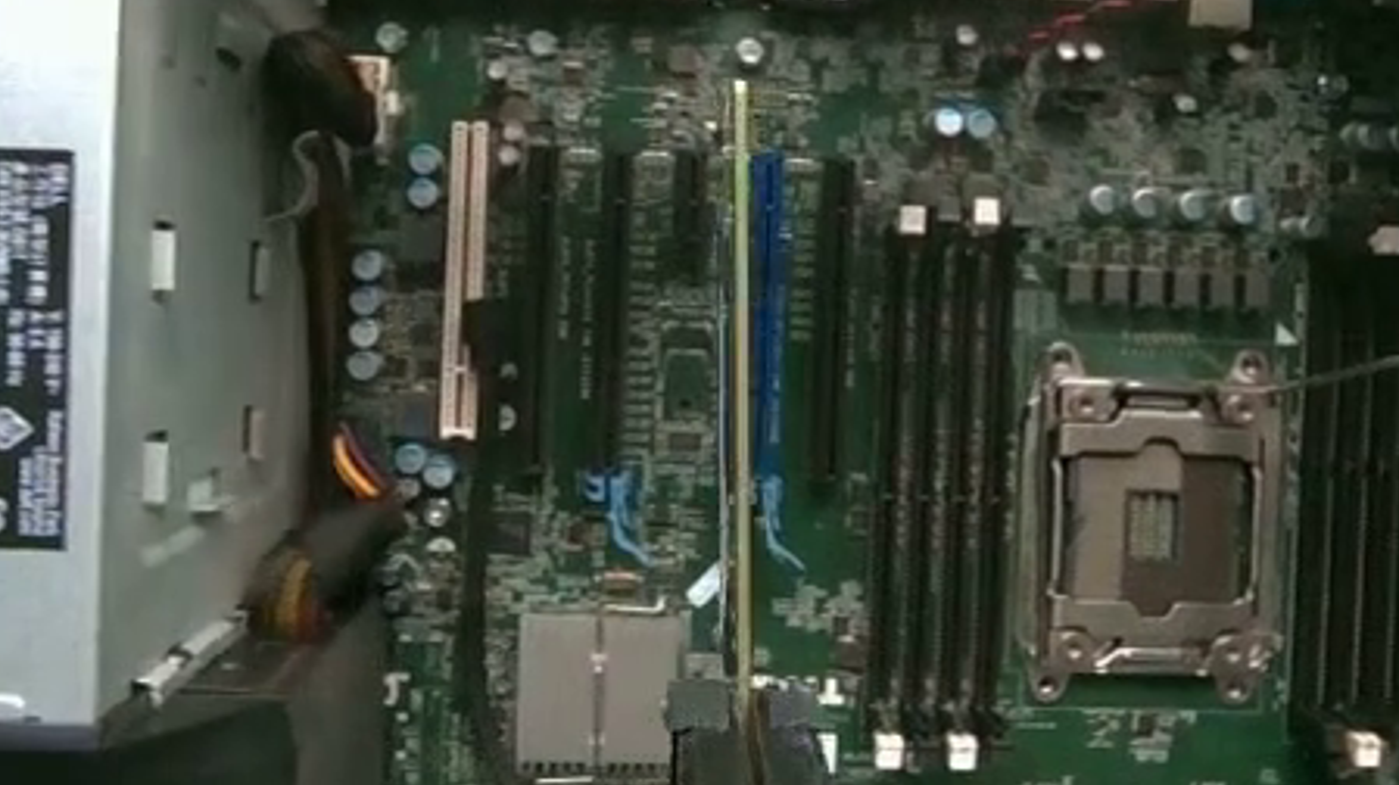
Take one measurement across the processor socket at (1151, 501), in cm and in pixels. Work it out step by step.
Physical span: about 8.3 cm
Edge pixels: (1149, 673), (1154, 383)
Span in the image = sqrt((1154 - 1149)^2 + (673 - 383)^2) = 290 px
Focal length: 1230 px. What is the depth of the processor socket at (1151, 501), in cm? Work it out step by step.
Depth = focal length * physical span / span in the image = 1230 * 8.3 / 290 = 35.2 cm
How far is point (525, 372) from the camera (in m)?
0.34
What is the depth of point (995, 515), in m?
0.35
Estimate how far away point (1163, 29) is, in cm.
35.0
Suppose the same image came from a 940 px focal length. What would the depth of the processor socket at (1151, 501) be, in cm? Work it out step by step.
Depth = focal length * physical span / span in the image = 940 * 8.3 / 290 = 26.9 cm
